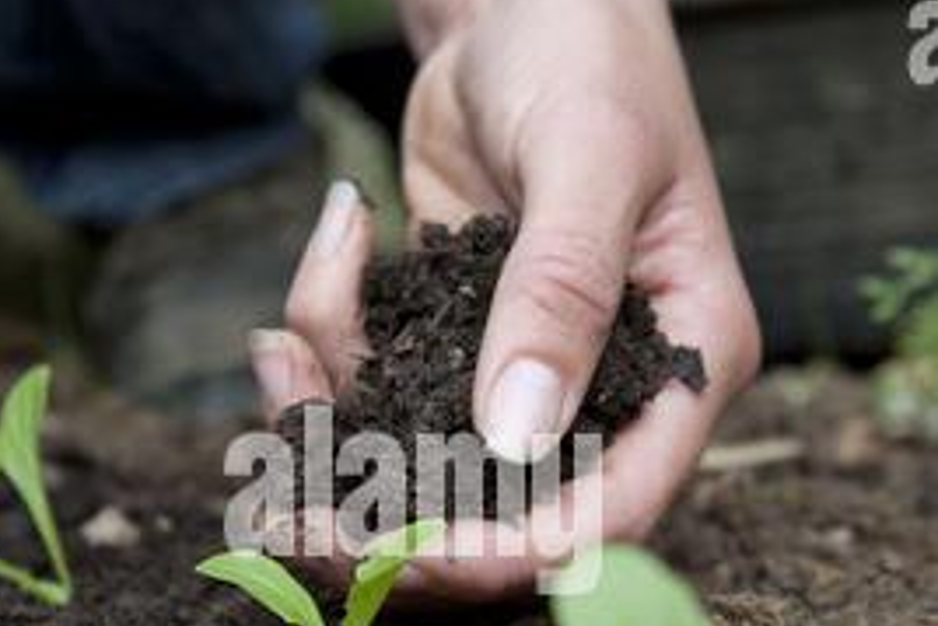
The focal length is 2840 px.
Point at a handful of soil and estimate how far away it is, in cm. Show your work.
Pixel: (449, 354)
Edge pixels: (285, 414), (698, 351)
Apparent size = √((698 − 285)² + (414 − 351)²) = 418 px
True size ≈ 7.9 cm
Depth = focal length × true size / apparent size = 2840 × 7.9 / 418 = 53.7 cm
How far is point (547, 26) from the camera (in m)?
0.575
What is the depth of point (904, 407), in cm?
72.3
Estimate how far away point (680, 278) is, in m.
0.561
